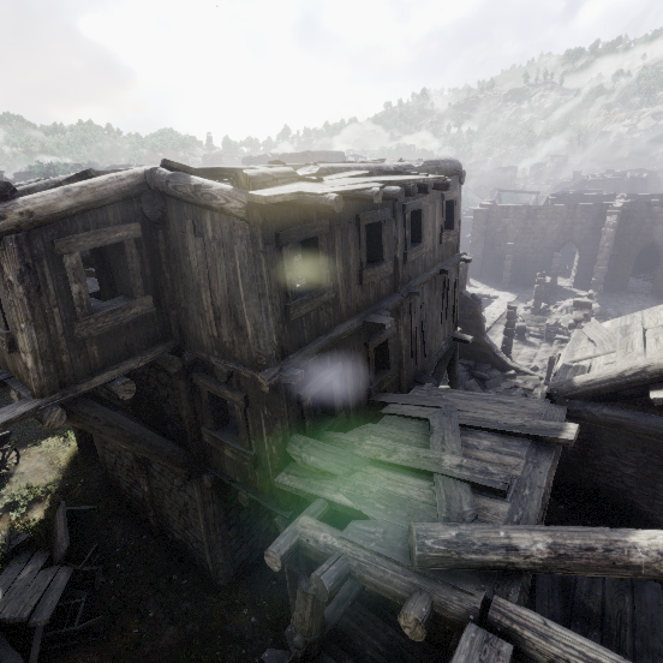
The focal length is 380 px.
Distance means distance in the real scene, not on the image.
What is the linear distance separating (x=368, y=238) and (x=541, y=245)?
31.2 meters

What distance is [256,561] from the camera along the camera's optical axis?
9906mm

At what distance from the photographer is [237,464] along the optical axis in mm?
7464

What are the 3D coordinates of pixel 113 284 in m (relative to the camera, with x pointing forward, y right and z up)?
(7.95, -4.65, 1.02)

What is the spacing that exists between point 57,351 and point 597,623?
31.5ft

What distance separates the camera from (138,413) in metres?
8.98

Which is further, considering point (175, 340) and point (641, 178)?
point (641, 178)

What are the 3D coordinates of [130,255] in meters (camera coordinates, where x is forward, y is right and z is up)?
(6.17, -3.33, 1.27)

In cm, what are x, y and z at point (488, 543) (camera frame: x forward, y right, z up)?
(408, 159, -215)

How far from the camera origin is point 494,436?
6.51 metres

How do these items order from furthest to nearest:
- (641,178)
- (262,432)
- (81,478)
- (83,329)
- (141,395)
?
(641,178)
(81,478)
(141,395)
(262,432)
(83,329)

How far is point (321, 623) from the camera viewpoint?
229 inches

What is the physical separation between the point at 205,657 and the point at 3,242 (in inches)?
315

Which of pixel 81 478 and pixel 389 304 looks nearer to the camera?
pixel 389 304

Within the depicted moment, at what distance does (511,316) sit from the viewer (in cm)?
2096

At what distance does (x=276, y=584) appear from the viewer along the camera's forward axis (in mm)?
9472

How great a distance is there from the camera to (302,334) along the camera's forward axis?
6639mm

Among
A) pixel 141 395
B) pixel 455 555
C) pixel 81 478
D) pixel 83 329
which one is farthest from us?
pixel 81 478

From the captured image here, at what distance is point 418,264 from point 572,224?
94.4ft

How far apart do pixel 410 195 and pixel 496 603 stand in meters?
5.58

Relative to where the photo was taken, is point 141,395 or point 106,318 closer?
point 106,318

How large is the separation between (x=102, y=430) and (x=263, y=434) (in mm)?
2644

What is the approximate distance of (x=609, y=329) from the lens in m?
9.96
